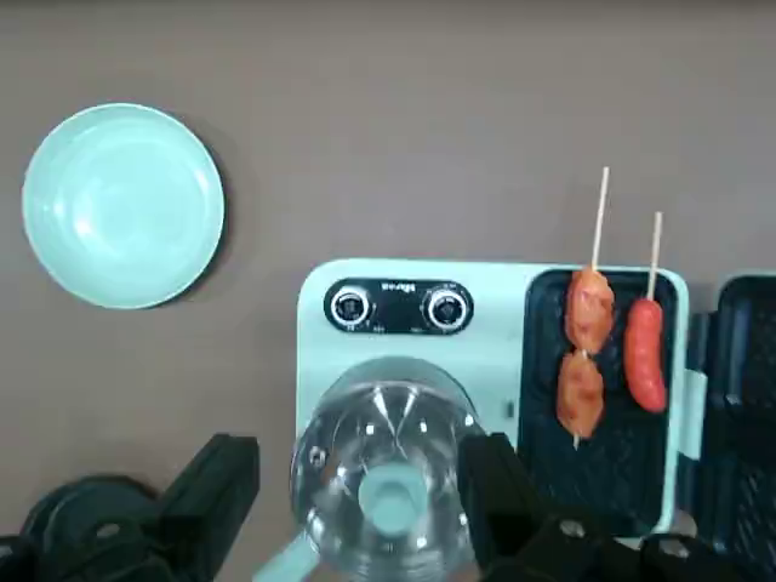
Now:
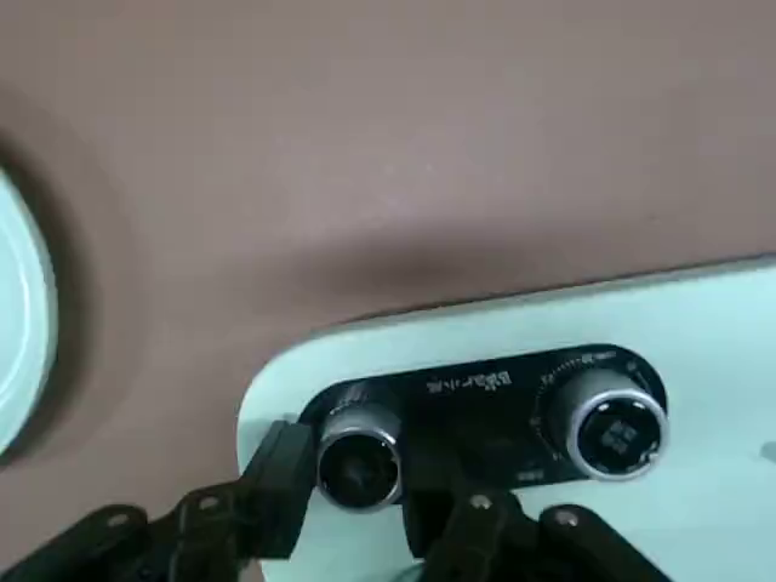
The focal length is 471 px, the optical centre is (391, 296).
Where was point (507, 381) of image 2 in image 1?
[413, 289]
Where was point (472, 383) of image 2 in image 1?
[399, 287]
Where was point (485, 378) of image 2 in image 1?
[405, 286]
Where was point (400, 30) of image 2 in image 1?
[397, 140]
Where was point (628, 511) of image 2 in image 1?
[454, 353]
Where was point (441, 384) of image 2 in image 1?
[387, 286]
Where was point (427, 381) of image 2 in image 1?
[382, 283]
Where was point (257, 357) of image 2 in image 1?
[304, 273]
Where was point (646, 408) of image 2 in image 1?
[459, 301]
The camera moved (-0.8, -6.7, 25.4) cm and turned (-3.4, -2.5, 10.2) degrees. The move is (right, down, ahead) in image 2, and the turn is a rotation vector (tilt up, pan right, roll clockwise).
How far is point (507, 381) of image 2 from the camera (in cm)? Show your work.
Same point in image 1: (413, 289)
Lens distortion: small
Without the rotation = (413, 289) rotated by (3.4, 2.5, -10.2) degrees = (430, 255)
Disparity in y = 255 - 381 = -126 px
Pixels from centre = 255 - 296 = -41 px
Depth = (focal length * move down - pixels from centre * move ahead) / disparity = (471 * (-6.7) - (-41) * 25.4) / (-126) = (-3155.7 - (-1041.4)) / (-126) = -2114.3 / (-126) = 16.8 cm
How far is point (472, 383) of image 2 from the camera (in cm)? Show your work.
Same point in image 1: (399, 287)
Lens distortion: small
Without the rotation = (399, 287) rotated by (3.4, 2.5, -10.2) degrees = (415, 256)
Disparity in y = 256 - 383 = -127 px
Pixels from centre = 256 - 296 = -40 px
Depth = (focal length * move down - pixels from centre * move ahead) / disparity = (471 * (-6.7) - (-40) * 25.4) / (-127) = (-3155.7 - (-1016)) / (-127) = -2139.7 / (-127) = 16.8 cm
